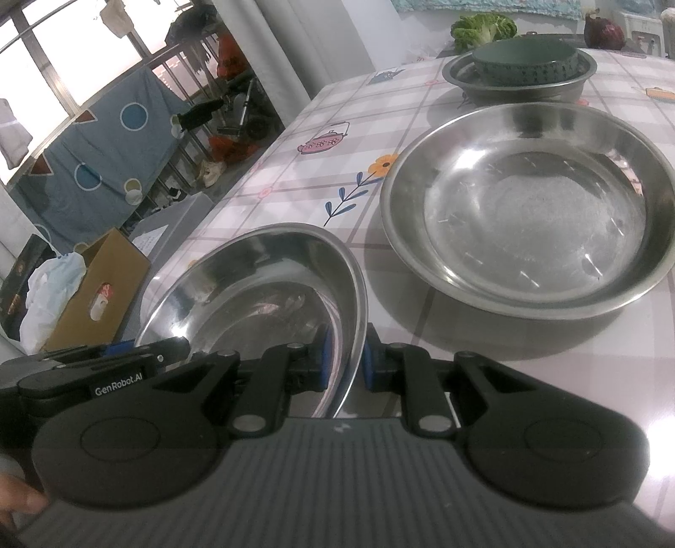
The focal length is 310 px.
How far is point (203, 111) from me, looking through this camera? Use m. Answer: ~1.76 metres
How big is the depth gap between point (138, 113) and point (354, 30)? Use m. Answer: ~0.39 metres
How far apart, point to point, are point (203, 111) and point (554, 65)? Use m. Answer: ~2.07 metres
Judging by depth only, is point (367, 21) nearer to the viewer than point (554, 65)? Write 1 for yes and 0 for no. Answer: 0
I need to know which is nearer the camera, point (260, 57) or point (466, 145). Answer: point (466, 145)
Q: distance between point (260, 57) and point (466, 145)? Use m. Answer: ~1.56 metres
